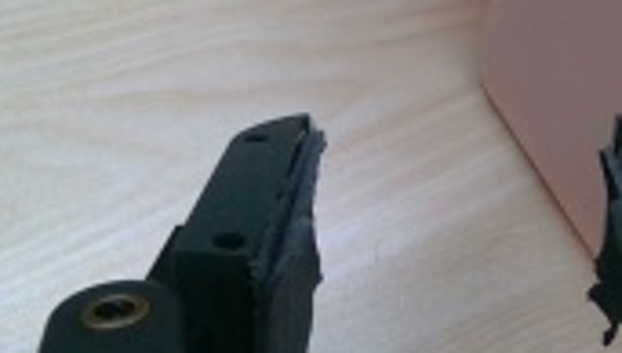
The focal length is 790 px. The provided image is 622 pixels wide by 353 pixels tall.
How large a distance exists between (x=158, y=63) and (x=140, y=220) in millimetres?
50

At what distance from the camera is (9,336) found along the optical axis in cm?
16.9

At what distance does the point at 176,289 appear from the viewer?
77mm

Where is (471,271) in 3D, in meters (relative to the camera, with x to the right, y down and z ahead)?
(0.039, 0.023, 0.187)

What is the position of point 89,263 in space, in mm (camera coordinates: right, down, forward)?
(-48, 19, 180)

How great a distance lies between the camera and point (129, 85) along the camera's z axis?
8.31 inches

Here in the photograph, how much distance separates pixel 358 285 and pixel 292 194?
96 mm

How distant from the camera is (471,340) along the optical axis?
0.578 feet

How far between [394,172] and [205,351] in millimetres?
129

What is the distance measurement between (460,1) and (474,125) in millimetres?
51

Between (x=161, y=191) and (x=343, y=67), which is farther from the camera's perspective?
(x=343, y=67)

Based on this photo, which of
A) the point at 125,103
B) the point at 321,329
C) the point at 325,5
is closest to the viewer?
the point at 321,329

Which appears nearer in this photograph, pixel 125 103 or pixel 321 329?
pixel 321 329

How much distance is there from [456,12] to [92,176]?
4.67 inches

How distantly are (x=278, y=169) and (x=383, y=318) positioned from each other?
0.308 feet

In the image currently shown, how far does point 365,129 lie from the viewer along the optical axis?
0.209 metres

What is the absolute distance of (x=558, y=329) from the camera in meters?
0.178

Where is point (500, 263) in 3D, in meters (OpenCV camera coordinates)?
(0.046, 0.021, 0.188)

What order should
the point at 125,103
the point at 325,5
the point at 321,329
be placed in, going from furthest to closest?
the point at 325,5 > the point at 125,103 > the point at 321,329

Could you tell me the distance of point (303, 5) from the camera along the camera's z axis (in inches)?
9.27

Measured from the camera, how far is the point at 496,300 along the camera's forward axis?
0.182 metres

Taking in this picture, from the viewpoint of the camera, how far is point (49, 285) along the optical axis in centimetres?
17.6

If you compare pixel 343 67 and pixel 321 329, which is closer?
pixel 321 329
